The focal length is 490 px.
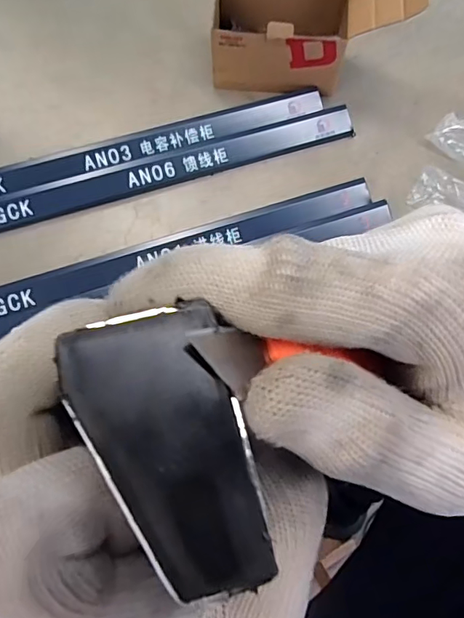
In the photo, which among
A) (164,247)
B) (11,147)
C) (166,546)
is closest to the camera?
(166,546)

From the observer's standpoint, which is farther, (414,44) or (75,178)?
(414,44)

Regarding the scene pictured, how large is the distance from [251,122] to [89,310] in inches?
40.12

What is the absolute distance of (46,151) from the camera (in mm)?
1087

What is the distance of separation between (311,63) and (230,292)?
1.045 metres

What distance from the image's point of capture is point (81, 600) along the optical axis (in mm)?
106

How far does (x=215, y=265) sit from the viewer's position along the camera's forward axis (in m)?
0.118

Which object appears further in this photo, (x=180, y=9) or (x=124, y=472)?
(x=180, y=9)

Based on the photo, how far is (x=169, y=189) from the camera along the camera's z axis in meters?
1.026

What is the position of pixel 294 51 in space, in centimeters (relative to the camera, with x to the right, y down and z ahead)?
(13.0, -53.2, 98.5)

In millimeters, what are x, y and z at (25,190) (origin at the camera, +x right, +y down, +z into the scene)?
(-422, -244, 1009)

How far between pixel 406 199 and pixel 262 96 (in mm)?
391

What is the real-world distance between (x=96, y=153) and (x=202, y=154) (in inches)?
8.79

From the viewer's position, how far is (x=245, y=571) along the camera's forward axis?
4.07 inches

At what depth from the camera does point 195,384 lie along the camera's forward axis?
11.1cm

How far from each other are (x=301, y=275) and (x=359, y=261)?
0.63 inches

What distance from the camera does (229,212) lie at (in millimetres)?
1032

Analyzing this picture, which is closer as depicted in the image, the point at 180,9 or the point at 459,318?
the point at 459,318

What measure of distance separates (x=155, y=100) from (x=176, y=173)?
8.52 inches

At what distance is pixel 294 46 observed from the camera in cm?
97.6

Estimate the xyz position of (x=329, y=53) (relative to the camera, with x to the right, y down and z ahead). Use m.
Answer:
(0.201, -0.530, 0.985)

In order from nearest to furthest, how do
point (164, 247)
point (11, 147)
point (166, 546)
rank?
1. point (166, 546)
2. point (164, 247)
3. point (11, 147)

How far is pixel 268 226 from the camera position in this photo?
0.981 m
